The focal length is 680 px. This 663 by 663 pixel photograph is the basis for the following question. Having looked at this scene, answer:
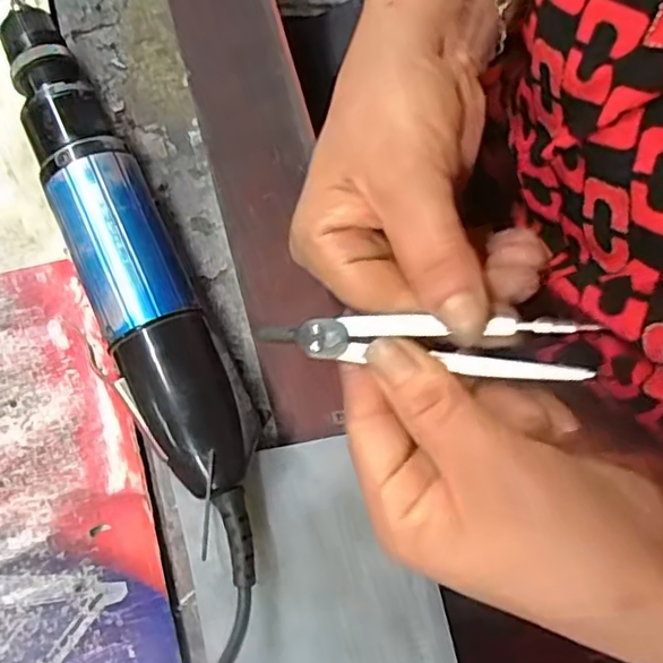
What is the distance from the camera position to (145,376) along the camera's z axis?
0.245 meters

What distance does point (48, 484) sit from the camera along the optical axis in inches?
10.33

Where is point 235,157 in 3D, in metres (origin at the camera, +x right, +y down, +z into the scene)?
(-0.044, -0.078, 0.303)

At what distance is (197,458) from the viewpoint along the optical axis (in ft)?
0.790

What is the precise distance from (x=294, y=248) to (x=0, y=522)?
160 millimetres

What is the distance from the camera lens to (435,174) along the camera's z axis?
22.4 centimetres

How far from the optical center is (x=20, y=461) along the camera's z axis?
0.263 metres

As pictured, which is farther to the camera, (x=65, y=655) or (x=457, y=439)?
(x=65, y=655)

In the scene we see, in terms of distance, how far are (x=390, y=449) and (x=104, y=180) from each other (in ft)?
0.480

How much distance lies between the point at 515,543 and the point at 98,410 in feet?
0.539

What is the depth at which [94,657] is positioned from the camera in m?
0.254

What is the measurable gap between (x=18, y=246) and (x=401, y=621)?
22.1 centimetres

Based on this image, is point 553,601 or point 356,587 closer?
point 553,601

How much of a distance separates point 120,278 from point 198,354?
0.134 feet

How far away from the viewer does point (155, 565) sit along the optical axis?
26.2cm

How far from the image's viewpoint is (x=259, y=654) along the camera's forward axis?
258 millimetres

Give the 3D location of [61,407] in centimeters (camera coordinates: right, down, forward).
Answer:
(-11.2, 3.2, 27.0)

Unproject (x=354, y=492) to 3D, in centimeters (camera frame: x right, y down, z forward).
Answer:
(0.8, 6.5, 27.8)

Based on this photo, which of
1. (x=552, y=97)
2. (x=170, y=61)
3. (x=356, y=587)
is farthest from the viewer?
(x=170, y=61)

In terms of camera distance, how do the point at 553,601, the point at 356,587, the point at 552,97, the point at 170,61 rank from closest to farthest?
1. the point at 553,601
2. the point at 552,97
3. the point at 356,587
4. the point at 170,61

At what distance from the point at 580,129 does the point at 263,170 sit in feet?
0.431

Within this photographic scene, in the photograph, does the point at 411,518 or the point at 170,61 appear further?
the point at 170,61

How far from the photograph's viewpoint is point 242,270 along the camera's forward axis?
0.296 m
